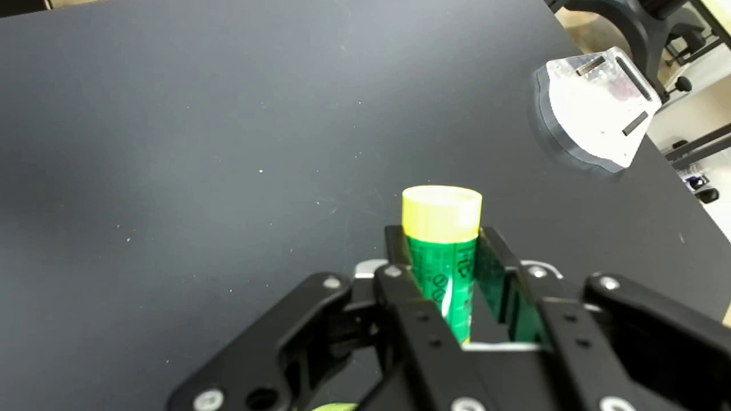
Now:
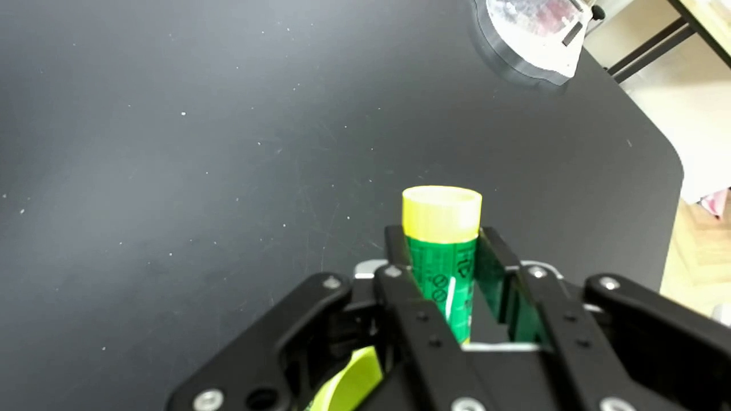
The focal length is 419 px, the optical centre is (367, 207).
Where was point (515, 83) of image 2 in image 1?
[568, 166]
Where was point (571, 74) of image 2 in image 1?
[627, 164]
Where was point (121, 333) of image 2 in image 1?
[182, 351]
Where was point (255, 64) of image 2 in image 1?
[327, 131]
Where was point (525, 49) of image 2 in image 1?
[581, 137]
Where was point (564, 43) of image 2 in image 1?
[624, 132]
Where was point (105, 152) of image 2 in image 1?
[196, 197]
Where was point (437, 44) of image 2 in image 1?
[494, 123]
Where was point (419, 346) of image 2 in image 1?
on the gripper
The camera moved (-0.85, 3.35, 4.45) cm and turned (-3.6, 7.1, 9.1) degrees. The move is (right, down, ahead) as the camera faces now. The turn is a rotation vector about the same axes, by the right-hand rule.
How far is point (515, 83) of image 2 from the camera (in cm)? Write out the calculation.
In image 1: (568, 166)
Lens distortion: small
Without the rotation = (568, 166) rotated by (3.6, -7.1, -9.1) degrees = (499, 116)
Parallax in y = 116 - 83 = 33 px
Pixels from centre = 116 - 207 = -91 px
Depth = (focal length * move down - pixels from centre * move ahead) / parallax = (419 * 3.35 - (-91) * 4.45) / 33 = (1403.65 - (-404.95)) / 33 = 1808.6 / 33 = 54.8 cm
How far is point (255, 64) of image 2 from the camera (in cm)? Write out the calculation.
In image 1: (327, 131)
Lens distortion: small
Without the rotation = (327, 131) rotated by (3.6, -7.1, -9.1) degrees = (259, 113)
Parallax in y = 113 - 64 = 49 px
Pixels from centre = 113 - 207 = -94 px
Depth = (focal length * move down - pixels from centre * move ahead) / parallax = (419 * 3.35 - (-94) * 4.45) / 49 = (1403.65 - (-418.3)) / 49 = 1821.95 / 49 = 37.2 cm
